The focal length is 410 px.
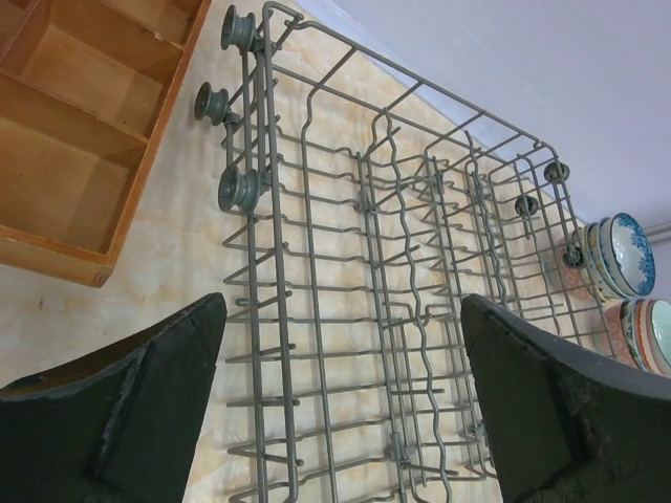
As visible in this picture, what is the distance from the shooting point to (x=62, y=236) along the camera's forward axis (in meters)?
0.252

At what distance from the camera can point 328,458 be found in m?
0.318

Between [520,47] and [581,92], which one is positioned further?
[581,92]

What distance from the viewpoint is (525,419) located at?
9.6cm

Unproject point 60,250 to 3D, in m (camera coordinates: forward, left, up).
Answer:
(0.211, 0.146, 0.001)

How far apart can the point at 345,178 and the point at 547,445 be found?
359mm

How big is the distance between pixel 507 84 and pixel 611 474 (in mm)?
606

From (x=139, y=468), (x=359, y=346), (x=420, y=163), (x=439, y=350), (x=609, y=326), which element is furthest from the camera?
(x=609, y=326)

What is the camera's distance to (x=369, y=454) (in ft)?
1.125

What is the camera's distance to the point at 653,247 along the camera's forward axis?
838 millimetres

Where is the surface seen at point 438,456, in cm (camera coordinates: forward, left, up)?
(38.6, -9.3, -19.4)

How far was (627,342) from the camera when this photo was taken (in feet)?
1.966

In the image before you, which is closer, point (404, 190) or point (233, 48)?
point (233, 48)

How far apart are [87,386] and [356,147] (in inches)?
16.05

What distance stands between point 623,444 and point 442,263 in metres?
0.423

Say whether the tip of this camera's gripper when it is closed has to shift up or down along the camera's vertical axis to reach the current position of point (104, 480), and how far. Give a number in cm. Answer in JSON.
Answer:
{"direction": "down", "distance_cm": 2.4}

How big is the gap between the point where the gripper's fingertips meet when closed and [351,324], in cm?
22.8

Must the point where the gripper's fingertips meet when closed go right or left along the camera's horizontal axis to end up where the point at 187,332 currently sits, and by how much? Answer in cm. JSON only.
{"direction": "left", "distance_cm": 4.4}

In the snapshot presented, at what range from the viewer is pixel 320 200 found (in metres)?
0.393

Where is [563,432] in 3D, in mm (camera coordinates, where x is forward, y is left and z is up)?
(79, -44, -35)

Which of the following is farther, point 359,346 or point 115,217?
point 359,346

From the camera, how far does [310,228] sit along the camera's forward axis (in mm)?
370

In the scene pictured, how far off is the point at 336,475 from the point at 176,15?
0.407 metres

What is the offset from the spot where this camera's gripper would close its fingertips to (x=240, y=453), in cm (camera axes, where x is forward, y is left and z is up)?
(12.6, 6.9, -11.7)

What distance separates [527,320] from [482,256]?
0.380 feet

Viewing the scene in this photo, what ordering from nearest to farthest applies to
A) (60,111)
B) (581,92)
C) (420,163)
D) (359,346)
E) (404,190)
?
1. (60,111)
2. (359,346)
3. (404,190)
4. (420,163)
5. (581,92)

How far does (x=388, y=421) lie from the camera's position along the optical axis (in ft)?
1.195
